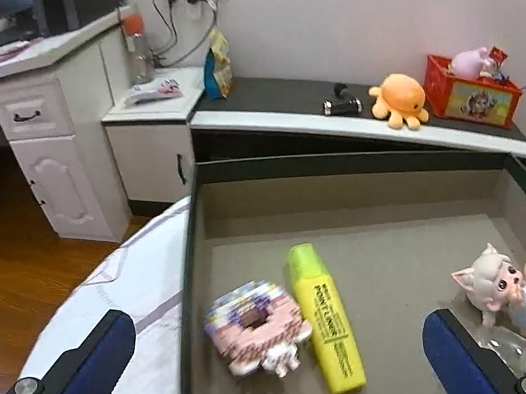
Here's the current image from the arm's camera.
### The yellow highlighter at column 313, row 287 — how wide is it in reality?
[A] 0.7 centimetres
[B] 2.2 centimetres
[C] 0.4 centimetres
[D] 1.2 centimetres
[B]

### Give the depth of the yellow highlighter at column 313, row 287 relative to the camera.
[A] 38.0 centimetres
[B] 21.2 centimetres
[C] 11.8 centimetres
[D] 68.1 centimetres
[B]

